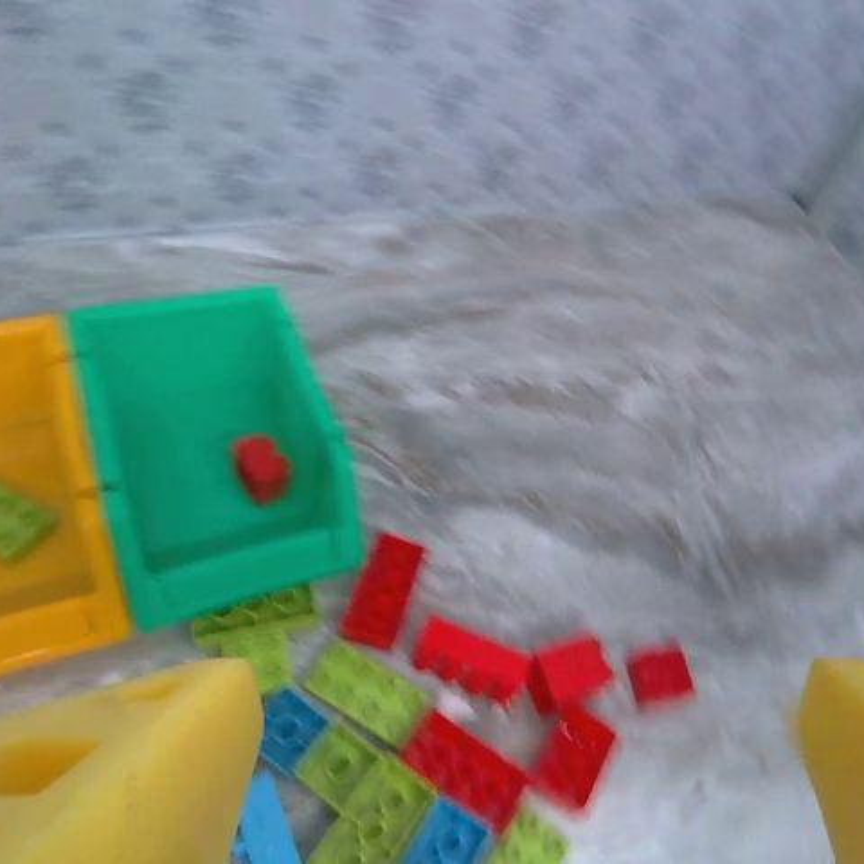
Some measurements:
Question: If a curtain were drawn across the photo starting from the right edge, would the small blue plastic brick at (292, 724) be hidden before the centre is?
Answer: no

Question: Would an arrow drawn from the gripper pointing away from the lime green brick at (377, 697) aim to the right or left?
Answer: right

